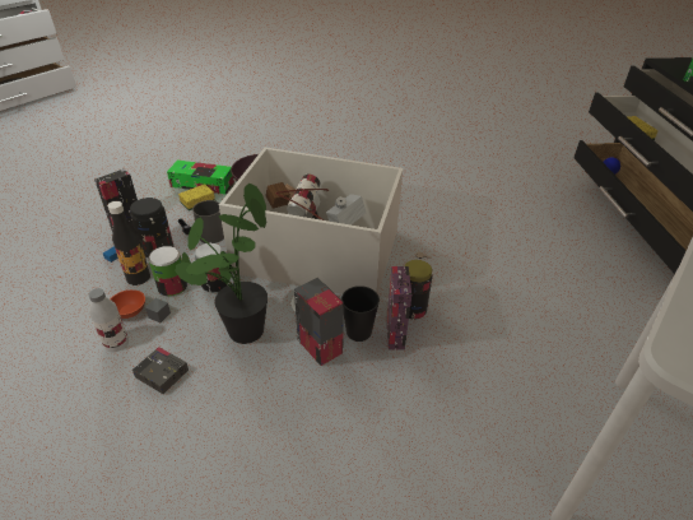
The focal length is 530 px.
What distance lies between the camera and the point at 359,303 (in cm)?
125.8

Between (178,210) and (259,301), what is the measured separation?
1.957ft

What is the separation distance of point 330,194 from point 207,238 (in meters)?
0.37

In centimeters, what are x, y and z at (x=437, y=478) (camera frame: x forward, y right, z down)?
(99.3, 17.2, 41.4)

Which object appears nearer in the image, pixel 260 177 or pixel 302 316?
pixel 302 316

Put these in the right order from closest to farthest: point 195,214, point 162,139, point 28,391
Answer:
1. point 28,391
2. point 195,214
3. point 162,139

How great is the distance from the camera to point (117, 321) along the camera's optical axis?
1181 mm

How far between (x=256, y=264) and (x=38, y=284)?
55.6 cm

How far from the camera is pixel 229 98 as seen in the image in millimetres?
2270

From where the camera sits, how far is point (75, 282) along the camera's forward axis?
1.39 meters

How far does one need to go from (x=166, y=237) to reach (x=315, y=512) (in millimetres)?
832

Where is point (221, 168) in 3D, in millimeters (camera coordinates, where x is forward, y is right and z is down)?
(1718, -405, -295)

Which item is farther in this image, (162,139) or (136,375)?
(162,139)

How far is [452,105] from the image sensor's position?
227.4cm

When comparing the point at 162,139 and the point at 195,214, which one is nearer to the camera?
the point at 195,214

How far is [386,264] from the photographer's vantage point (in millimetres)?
1454

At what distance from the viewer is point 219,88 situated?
7.705 ft

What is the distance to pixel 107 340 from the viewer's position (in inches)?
46.93

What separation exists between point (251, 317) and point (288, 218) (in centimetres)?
25.2

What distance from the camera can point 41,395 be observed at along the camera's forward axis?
1.13 m

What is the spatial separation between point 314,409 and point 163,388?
1.049 ft

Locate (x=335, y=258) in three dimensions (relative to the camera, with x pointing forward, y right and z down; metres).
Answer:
(1.296, -0.027, -0.005)

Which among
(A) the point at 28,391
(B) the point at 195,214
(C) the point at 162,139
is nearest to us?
(A) the point at 28,391
